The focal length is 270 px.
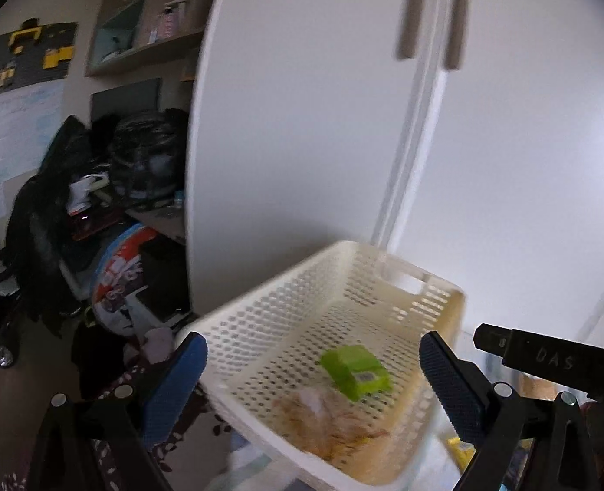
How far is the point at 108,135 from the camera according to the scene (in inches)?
38.84

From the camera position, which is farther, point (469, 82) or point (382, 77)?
point (382, 77)

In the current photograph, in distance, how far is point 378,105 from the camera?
13.20 inches

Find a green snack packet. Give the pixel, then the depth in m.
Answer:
(355, 369), 0.256 m

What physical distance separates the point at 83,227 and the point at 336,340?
0.980 meters

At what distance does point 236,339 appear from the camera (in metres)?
0.244

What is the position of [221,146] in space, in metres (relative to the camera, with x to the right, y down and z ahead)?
(-0.160, -0.196, 0.489)

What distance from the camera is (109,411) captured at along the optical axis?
0.049m

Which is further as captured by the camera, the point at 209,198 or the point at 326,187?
the point at 209,198

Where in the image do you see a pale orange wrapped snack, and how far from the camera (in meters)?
(327, 419), 0.196 meters

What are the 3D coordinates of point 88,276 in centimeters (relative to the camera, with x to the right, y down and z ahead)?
(-85.9, 11.0, 81.8)

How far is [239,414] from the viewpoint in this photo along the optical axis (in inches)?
5.51

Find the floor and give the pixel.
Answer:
(35,384)

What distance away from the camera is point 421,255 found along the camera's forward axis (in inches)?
15.13

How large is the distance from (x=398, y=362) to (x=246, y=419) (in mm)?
247

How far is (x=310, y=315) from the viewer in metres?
0.356

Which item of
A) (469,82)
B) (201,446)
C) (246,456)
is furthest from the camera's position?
(201,446)

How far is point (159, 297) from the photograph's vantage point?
0.799 metres

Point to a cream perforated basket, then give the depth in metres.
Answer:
(270,319), 0.279 metres

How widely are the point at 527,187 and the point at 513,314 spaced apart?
209 millimetres

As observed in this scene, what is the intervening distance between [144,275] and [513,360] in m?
0.973
